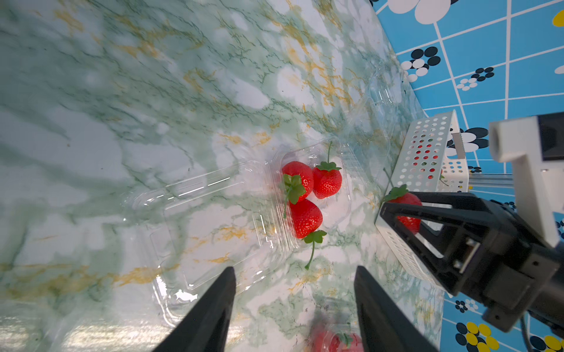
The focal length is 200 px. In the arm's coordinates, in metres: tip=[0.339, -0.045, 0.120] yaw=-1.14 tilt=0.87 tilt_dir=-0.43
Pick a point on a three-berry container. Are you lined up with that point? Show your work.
Three-berry container: at (214, 221)
Going straight down, the gripper lands at: (211, 232)
Gap right in the picture ≈ 0.002 m
Gap up in the picture ≈ 0.008 m
Picture right, in the arm's axes = (cos(yaw), sin(yaw)) = (cos(-1.14), sin(-1.14)) = (0.418, -0.909)
Picture up, in the arm's axes = (-sin(yaw), cos(yaw)) = (0.909, 0.418)
Move = gap right × picture right + gap up × picture up = 0.002 × (0.418, -0.909) + 0.008 × (0.909, 0.418) = (0.008, 0.002) m
Goal = tip + move = (0.339, -0.045) + (0.008, 0.002) = (0.347, -0.043) m
Length of the move = √(0.008² + 0.002²) = 0.008 m
Lined up (within 0.02 m)? 0.008 < 0.02, so yes
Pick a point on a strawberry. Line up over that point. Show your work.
Strawberry: at (327, 179)
Going straight down, the gripper lands at: (211, 232)
Gap right in the picture ≈ 0.120 m
Gap up in the picture ≈ 0.043 m
Picture right, in the arm's axes = (cos(yaw), sin(yaw)) = (cos(-1.14), sin(-1.14)) = (0.418, -0.909)
Picture up, in the arm's axes = (-sin(yaw), cos(yaw)) = (0.909, 0.418)
Move = gap right × picture right + gap up × picture up = 0.120 × (0.418, -0.909) + 0.043 × (0.909, 0.418) = (0.089, -0.091) m
Goal = tip + move = (0.339, -0.045) + (0.089, -0.091) = (0.428, -0.136) m
Length of the move = √(0.089² + (-0.091)²) = 0.127 m
Lined up to begin with (within 0.02 m)? 0.127 ≥ 0.02, so no
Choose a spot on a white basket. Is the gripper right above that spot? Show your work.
White basket: at (431, 130)
Going straight down, the gripper lands at: (211, 232)
Gap right in the picture ≈ 0.424 m
Gap up in the picture ≈ 0.135 m
Picture right, in the arm's axes = (cos(yaw), sin(yaw)) = (cos(-1.14), sin(-1.14)) = (0.418, -0.909)
Picture up, in the arm's axes = (-sin(yaw), cos(yaw)) = (0.909, 0.418)
Move = gap right × picture right + gap up × picture up = 0.424 × (0.418, -0.909) + 0.135 × (0.909, 0.418) = (0.300, -0.329) m
Goal = tip + move = (0.339, -0.045) + (0.300, -0.329) = (0.639, -0.374) m
Length of the move = √(0.300² + (-0.329)²) = 0.445 m
Lined up (within 0.02 m)? 0.445 ≥ 0.02, so no
